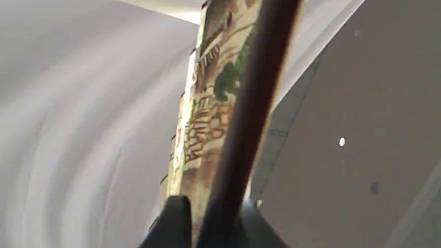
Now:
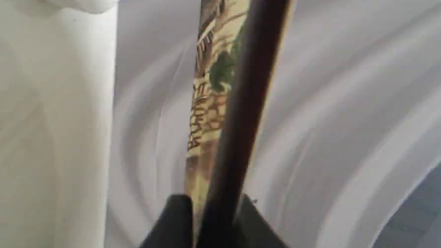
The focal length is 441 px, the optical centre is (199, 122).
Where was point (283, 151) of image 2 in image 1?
[94, 177]
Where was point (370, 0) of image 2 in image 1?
[153, 26]
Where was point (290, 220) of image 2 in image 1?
[111, 246]
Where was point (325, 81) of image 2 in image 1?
[125, 104]
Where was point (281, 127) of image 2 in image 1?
[88, 154]
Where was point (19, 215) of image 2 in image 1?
out of view
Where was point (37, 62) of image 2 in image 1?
out of view
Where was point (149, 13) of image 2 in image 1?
out of view
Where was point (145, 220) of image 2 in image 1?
out of view
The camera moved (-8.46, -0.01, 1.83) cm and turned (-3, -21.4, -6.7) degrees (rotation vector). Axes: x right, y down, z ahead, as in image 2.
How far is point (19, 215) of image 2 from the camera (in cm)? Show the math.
Same point in image 1: out of view, so can't triangulate
Depth by eye ~ 34.8 cm
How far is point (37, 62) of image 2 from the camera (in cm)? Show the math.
Same point in image 1: out of view, so can't triangulate
Depth by eye ~ 31.1 cm
